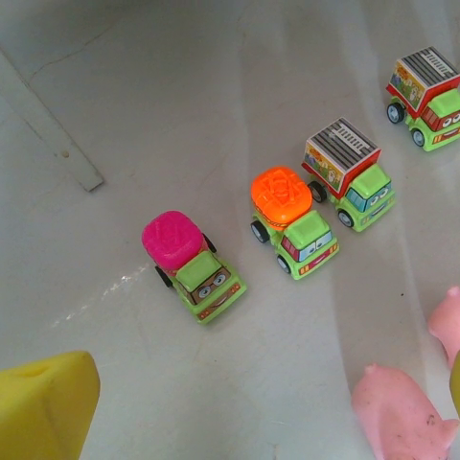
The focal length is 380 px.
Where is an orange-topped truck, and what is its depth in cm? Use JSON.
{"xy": [303, 240], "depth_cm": 17.6}
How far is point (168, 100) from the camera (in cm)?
26.0
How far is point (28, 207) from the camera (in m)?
0.225
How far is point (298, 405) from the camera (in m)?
0.171
